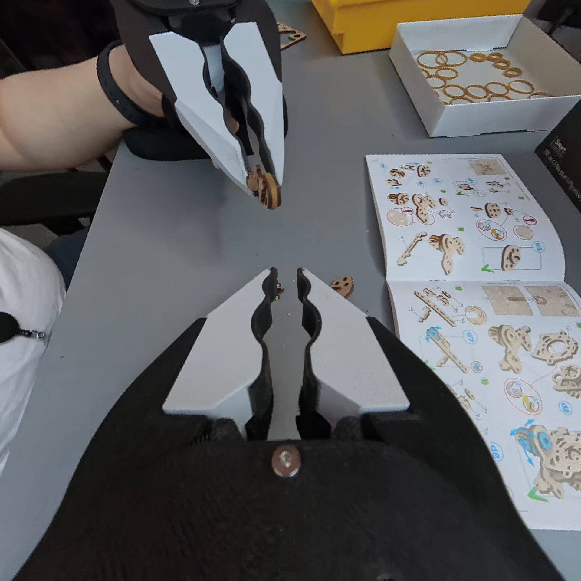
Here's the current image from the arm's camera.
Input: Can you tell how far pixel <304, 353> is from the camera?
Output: Estimated at 0.179 m.
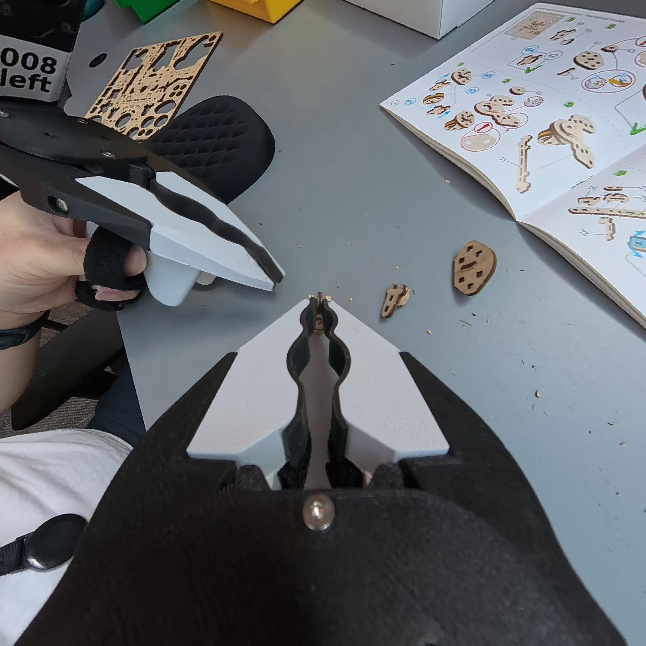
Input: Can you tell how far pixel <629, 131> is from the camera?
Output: Estimated at 0.155 m.
